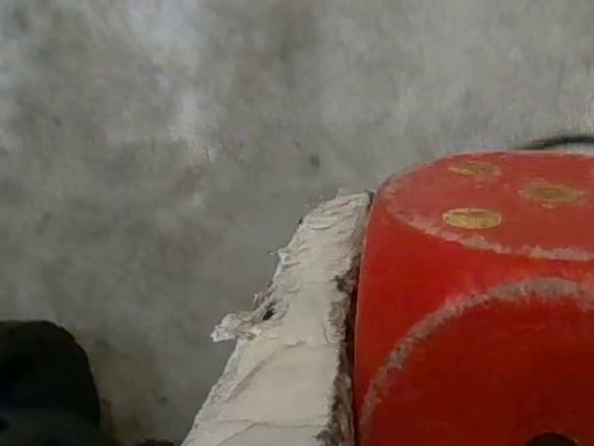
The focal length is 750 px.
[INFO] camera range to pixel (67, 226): 56.2 centimeters
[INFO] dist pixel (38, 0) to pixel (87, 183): 11.9 centimeters
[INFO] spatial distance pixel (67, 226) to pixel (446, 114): 27.2 centimeters
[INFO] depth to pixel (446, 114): 47.7 centimeters
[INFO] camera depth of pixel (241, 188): 52.3 centimeters
